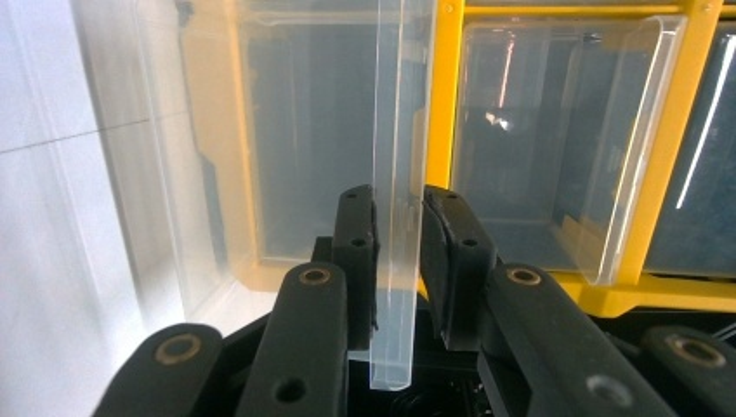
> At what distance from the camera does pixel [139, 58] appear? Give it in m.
0.136 m
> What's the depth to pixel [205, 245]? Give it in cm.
18.8 cm
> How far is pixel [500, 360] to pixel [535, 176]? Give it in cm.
18.5 cm
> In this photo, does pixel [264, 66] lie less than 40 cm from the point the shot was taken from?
Yes
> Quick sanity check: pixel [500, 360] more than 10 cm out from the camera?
No
